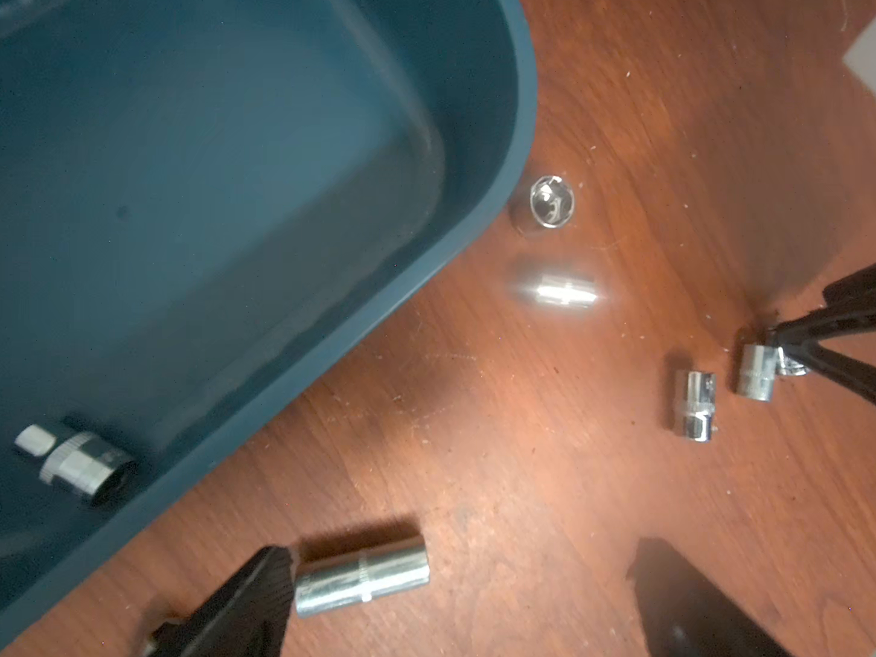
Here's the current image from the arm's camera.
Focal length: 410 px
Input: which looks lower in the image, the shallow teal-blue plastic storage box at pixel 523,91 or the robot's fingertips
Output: the robot's fingertips
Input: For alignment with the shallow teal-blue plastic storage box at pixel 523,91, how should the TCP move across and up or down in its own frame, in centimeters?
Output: right by 1.4 centimetres, up by 9.0 centimetres
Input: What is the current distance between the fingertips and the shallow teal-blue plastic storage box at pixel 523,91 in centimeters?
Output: roughly 10.8 centimetres
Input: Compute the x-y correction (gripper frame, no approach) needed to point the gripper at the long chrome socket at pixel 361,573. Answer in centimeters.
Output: left by 3.9 centimetres, down by 5.6 centimetres
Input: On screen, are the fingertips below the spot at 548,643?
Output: no
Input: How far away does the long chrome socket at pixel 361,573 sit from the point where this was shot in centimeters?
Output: roughly 14.8 centimetres
